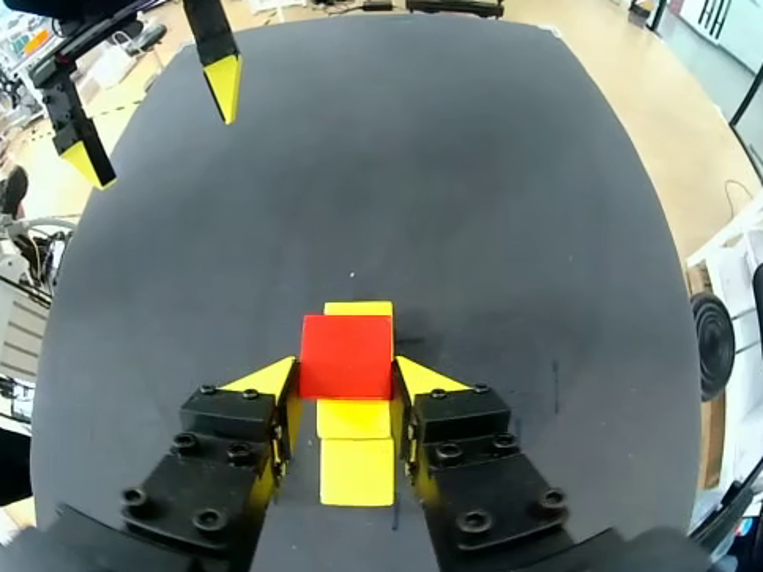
The red cube seen at (344, 347) measures 32 mm across.
Seen from the camera, the small hard yellow cube seen at (355, 465) lies at a depth of 112 mm.
